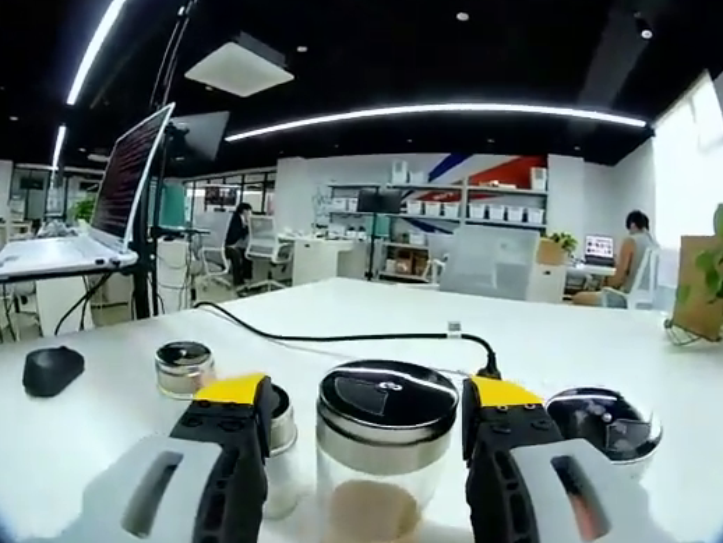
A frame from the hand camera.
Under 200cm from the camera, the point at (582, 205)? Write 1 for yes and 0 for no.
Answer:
0
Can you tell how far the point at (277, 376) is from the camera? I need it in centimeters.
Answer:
About 33.1cm.
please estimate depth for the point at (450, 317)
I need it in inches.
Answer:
Maybe 25.3in.
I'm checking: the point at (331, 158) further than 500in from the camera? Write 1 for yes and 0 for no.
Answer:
0
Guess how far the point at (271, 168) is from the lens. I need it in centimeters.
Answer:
Estimated at 541.0cm.
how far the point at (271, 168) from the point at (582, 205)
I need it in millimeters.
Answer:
It's about 5716mm.
